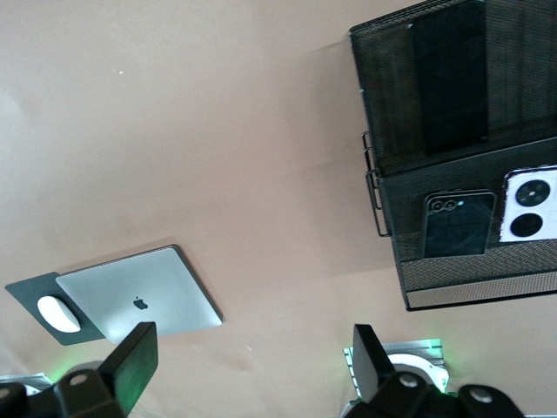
Homework: given the wrist camera view, must the robot's hand move up or down to point directly at the lilac phone at pixel (529, 203)?
up

Homework: given the wrist camera view, must the robot's hand move up or down to point directly at the long black slab?
up

Homework: given the wrist camera view, must the robot's hand move up or down to point directly at the small black phone at pixel (458, 224)?
up

